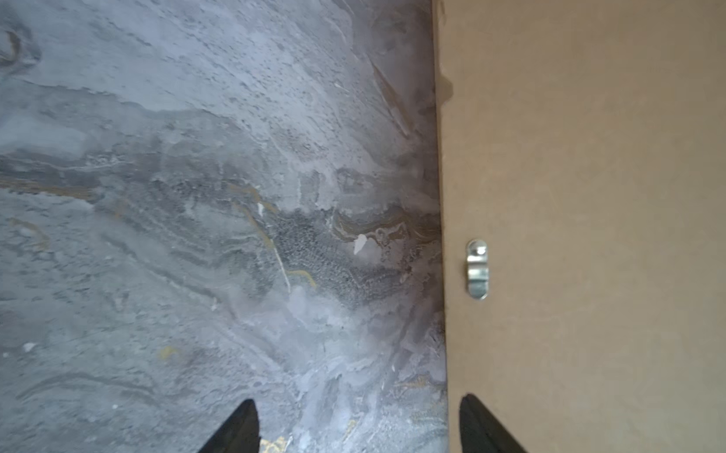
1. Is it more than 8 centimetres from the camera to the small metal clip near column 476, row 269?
Yep
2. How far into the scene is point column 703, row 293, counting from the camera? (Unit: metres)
Maybe 0.108 metres.
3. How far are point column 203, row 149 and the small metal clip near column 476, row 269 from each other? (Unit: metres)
0.145 metres
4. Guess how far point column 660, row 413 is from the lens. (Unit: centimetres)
About 11.1 centimetres from the camera.
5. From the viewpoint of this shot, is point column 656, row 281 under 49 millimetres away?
Nope
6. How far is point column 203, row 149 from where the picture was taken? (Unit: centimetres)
Roughly 15.4 centimetres from the viewpoint.
